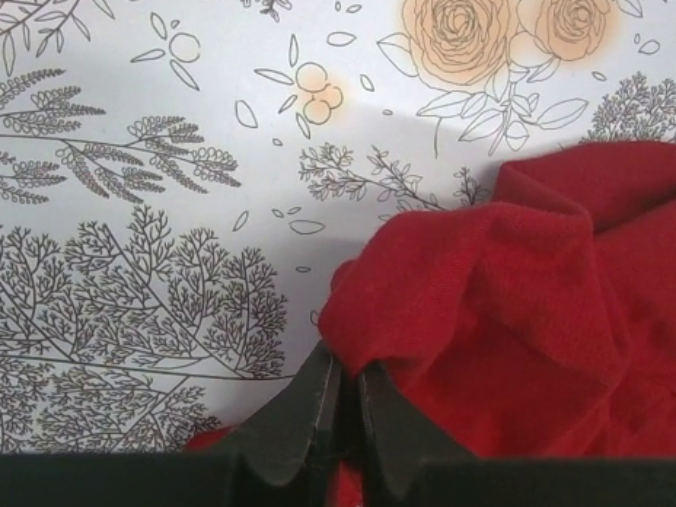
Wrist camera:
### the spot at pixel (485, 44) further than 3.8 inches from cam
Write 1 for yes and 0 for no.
1

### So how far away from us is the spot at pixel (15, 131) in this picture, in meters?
0.157 meters

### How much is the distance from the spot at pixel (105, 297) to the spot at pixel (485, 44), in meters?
0.143 meters

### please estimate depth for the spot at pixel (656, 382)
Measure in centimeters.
21.7 centimeters

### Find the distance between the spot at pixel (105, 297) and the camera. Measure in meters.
0.173 meters

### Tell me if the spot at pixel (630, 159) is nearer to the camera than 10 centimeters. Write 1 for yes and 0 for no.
0

